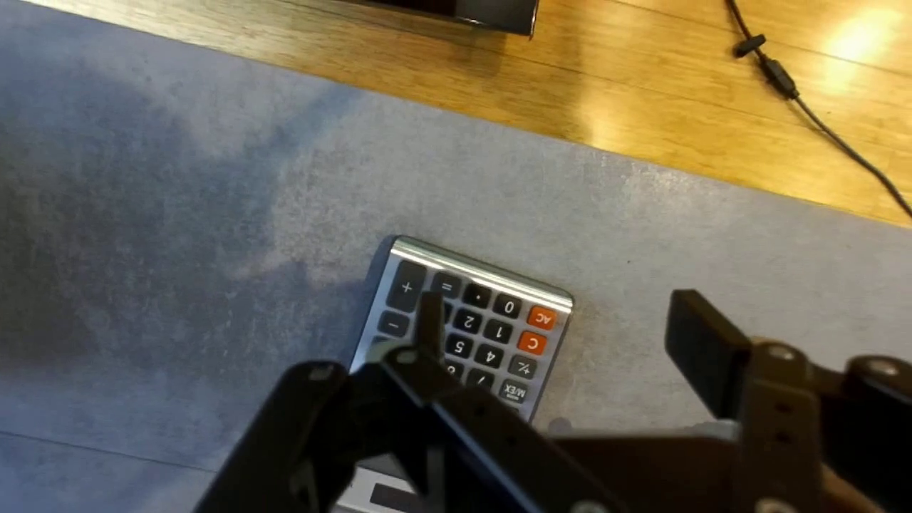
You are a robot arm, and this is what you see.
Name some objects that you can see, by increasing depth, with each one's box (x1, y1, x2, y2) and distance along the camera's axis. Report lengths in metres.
- silver calculator: [338, 236, 574, 513], 0.274 m
- black cable: [726, 0, 912, 218], 1.030 m

